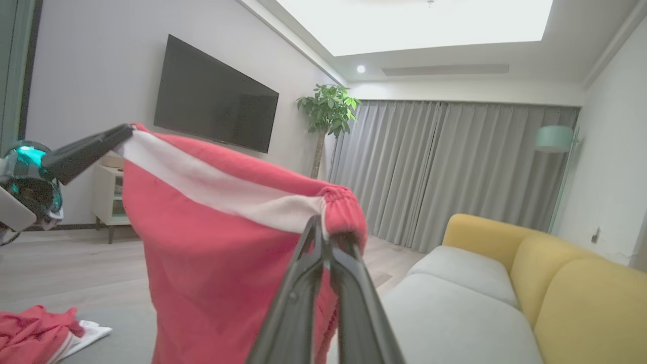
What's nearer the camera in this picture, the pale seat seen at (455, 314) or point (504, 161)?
It's the pale seat seen at (455, 314).
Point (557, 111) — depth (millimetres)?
Roughly 2685mm from the viewpoint.
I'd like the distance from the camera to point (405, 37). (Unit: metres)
Roughly 2.547m.
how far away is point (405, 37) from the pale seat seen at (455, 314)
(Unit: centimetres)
Straight line: 270.3cm.
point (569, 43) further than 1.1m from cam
yes
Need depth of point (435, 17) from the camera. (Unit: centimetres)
Depth: 215.1cm.
